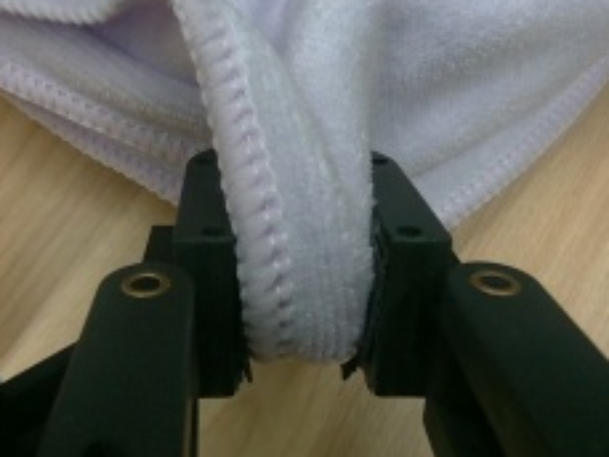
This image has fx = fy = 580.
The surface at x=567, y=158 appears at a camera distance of 0.14 m.
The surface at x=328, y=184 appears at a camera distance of 0.08 m.
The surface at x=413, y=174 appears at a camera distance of 0.11 m.
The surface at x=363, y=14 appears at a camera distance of 0.10 m.
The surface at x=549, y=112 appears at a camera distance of 0.12 m.
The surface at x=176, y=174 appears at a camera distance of 0.11 m.
